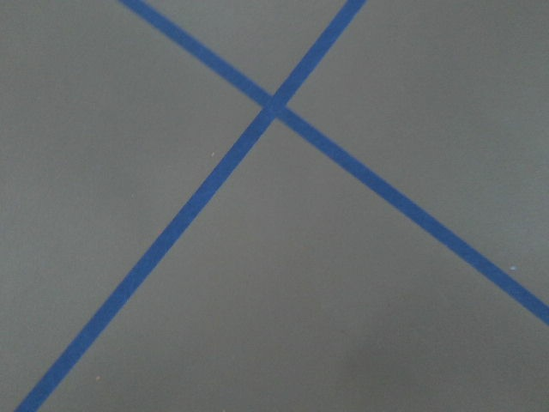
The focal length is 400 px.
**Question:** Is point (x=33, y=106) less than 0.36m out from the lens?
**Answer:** yes

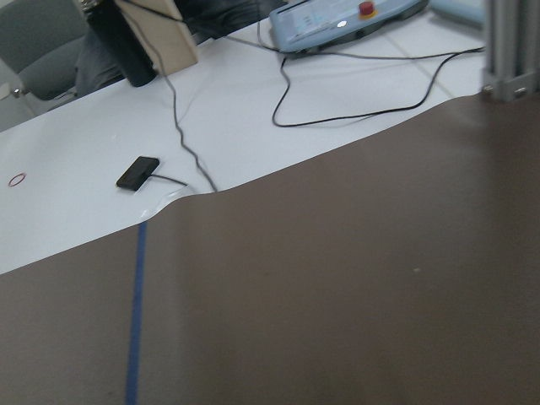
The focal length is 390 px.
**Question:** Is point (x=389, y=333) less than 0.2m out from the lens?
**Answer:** no

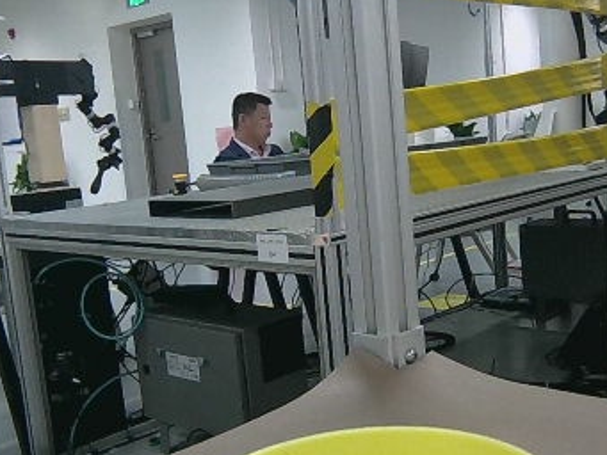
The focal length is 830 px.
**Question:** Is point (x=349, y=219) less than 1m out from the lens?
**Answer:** yes

